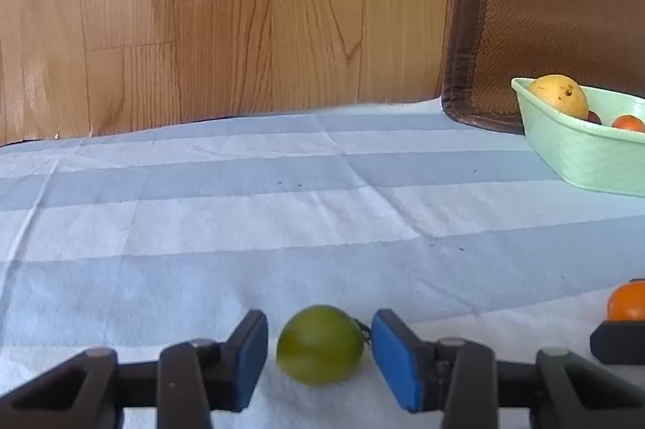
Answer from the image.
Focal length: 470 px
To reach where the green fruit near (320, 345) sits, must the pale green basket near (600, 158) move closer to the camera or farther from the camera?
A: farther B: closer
B
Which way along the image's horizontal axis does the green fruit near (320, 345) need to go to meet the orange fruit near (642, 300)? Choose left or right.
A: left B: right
B
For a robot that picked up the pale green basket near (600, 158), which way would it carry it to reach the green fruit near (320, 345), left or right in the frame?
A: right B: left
B
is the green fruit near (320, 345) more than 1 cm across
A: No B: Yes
B
